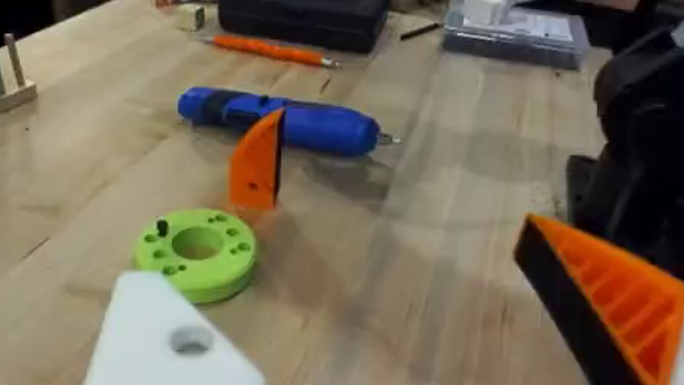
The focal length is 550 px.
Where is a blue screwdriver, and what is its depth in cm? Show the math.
Location: (327, 128)
Edge pixels: (182, 95), (393, 142)
Span in pixels = √((393 − 182)² + (142 − 95)²) = 216 px
Actual span ≈ 22.5 cm
Depth = focal length × actual span / span in pixels = 550 × 22.5 / 216 = 57.3 cm
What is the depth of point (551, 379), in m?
0.348
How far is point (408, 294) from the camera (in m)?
0.403
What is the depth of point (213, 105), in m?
0.564
